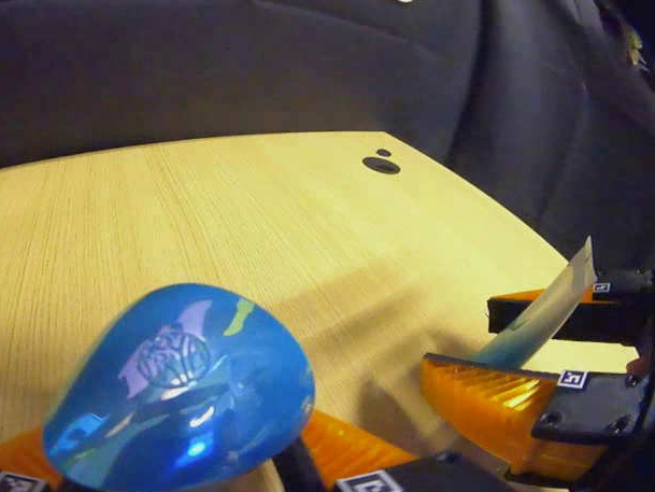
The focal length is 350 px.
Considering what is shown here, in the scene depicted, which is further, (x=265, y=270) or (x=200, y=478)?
(x=265, y=270)

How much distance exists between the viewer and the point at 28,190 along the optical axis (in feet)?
0.85

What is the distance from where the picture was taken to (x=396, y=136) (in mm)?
622

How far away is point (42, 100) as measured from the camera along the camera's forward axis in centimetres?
25.1

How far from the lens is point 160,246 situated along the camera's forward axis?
0.25 metres

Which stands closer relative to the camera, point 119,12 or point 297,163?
point 119,12

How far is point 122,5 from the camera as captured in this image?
0.23 meters

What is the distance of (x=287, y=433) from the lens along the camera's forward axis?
0.09 meters

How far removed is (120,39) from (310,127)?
31.1 centimetres

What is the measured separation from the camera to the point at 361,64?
459mm

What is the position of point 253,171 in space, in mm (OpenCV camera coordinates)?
(-81, -96, 381)

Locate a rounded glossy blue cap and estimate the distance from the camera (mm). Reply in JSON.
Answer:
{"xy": [181, 393], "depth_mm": 72}

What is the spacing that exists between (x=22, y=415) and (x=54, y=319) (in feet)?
0.26

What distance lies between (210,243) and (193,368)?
0.669 feet

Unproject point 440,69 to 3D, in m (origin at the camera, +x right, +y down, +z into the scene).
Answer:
(0.252, -0.365, 0.561)

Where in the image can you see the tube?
(540, 322)

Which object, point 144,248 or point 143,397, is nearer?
point 143,397

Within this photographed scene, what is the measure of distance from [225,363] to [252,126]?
0.43 metres

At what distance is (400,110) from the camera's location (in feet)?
1.91
